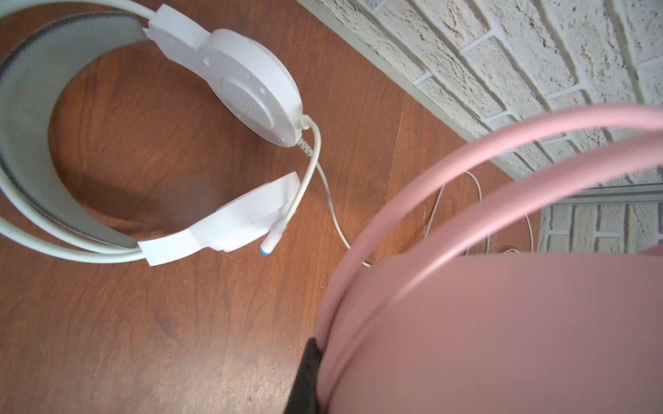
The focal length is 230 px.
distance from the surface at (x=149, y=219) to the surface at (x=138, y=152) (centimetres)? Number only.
5.7
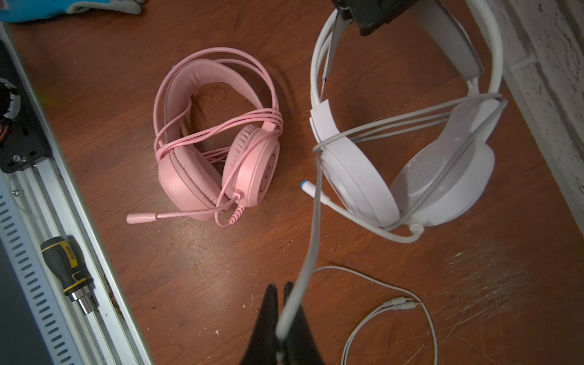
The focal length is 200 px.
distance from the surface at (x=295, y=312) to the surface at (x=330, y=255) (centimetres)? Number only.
27.7
